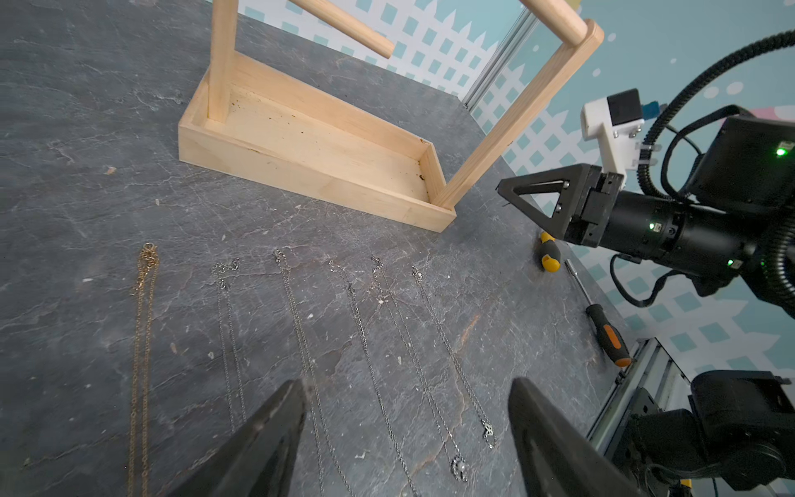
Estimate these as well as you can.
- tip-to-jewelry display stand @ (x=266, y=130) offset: 159 millimetres left, 49 millimetres up, 285 millimetres forward.
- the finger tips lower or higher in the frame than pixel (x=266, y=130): Lower.
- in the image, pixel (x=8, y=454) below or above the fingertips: Below.
